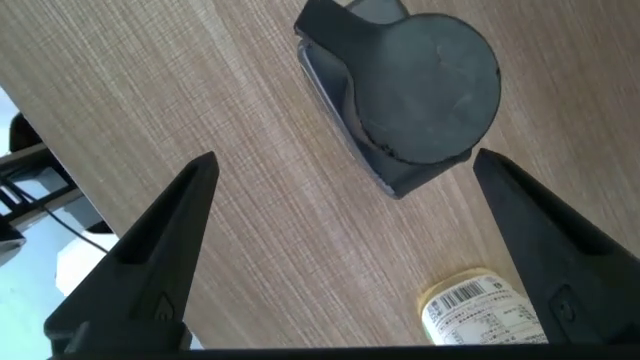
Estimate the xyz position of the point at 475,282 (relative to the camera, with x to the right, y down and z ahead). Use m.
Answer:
(0.096, 0.064, 0.201)

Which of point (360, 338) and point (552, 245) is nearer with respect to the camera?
point (552, 245)

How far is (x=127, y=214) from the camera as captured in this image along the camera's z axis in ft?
0.68

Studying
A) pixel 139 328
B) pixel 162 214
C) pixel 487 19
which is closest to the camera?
pixel 139 328

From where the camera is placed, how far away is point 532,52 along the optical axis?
197 millimetres

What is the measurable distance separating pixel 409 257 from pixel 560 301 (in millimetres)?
139

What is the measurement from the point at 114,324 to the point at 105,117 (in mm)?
175

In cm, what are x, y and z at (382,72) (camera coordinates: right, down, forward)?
(1.5, -2.5, 7.6)

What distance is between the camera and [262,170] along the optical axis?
20.3 centimetres

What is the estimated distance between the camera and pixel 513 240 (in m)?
0.10

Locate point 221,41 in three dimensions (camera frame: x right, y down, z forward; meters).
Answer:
(-0.057, -0.081, 0.190)

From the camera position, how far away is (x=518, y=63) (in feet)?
0.65

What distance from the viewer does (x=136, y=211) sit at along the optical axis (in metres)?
0.21

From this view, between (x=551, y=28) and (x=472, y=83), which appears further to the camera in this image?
(x=551, y=28)

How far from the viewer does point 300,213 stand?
20.9 cm

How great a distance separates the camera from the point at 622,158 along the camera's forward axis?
21.0cm

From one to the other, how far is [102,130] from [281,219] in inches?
4.78

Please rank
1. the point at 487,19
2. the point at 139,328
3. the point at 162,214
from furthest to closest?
the point at 487,19 → the point at 162,214 → the point at 139,328

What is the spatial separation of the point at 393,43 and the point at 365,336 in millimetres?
208

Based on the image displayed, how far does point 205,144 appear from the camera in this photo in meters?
0.20

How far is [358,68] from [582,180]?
0.697 feet

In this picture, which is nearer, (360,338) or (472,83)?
(472,83)

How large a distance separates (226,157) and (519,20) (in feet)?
0.64
